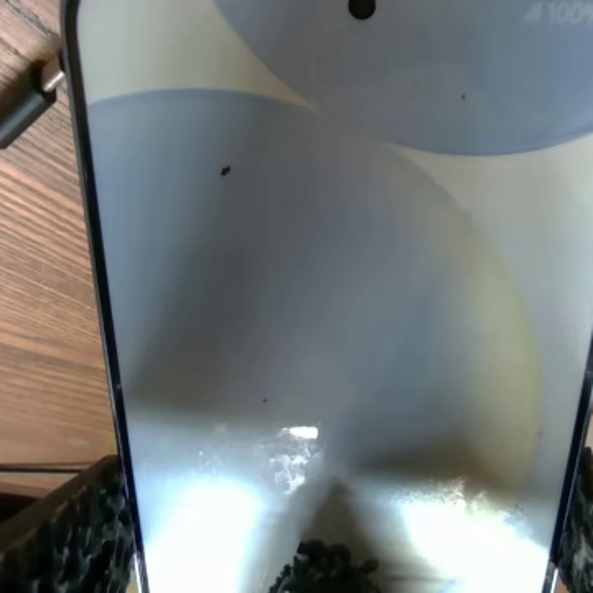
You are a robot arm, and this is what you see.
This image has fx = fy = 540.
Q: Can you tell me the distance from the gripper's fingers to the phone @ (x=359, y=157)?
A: 6 cm from the fingertips.
